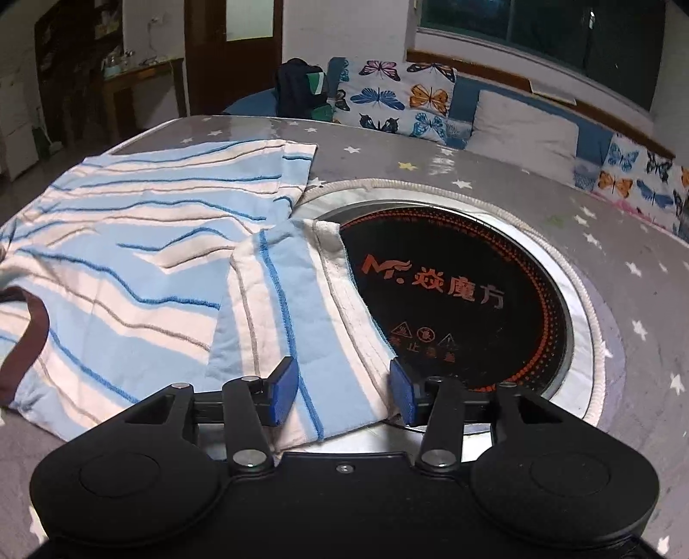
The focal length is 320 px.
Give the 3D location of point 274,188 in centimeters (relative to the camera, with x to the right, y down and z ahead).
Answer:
(-6.8, -9.7, 29.8)

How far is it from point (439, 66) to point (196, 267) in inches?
68.79

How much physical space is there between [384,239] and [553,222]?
0.232m

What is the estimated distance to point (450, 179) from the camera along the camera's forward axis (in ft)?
1.262

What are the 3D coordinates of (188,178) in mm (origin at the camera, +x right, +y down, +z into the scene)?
(-183, -129, 333)

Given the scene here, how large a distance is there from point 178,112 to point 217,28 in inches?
31.48

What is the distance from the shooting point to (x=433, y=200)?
34.2 cm

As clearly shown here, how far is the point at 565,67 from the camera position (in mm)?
1633

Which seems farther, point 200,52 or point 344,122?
point 200,52

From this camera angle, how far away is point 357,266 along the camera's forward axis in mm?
256

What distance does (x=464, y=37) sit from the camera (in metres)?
1.754

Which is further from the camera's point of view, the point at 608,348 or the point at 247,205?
the point at 247,205

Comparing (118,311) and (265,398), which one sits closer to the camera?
(265,398)

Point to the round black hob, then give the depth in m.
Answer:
[465,301], 0.235 m

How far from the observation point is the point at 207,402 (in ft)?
0.281

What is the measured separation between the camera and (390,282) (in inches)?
9.64

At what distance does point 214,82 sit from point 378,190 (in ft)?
8.805

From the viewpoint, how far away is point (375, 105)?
1465 mm
